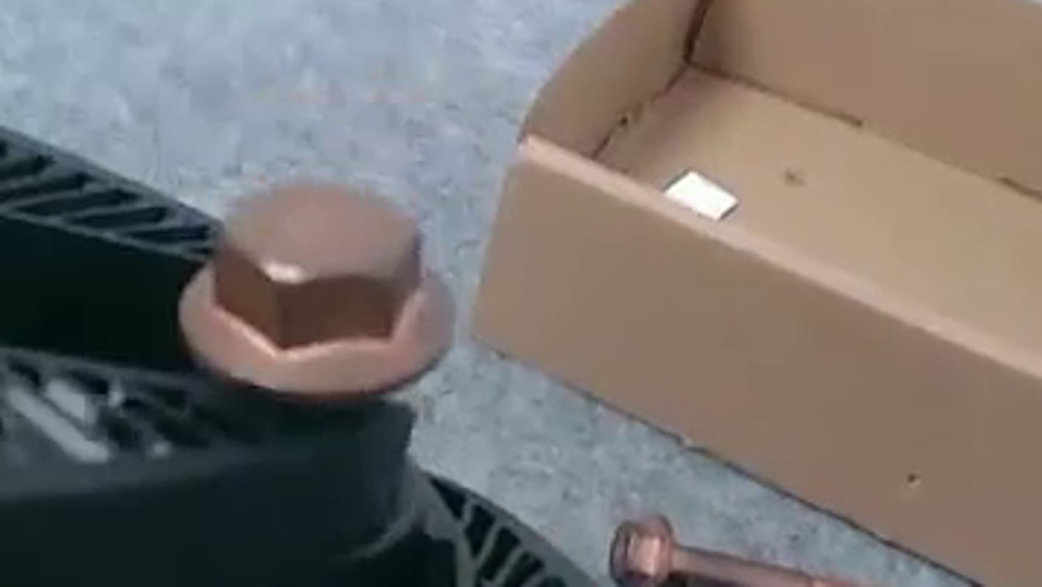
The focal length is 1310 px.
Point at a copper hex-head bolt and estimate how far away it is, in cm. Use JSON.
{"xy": [316, 299], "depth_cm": 10.3}
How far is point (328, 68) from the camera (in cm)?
45.4
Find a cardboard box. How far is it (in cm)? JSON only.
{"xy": [979, 284], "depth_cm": 41.0}
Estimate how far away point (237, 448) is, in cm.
10.1
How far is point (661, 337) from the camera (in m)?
0.327
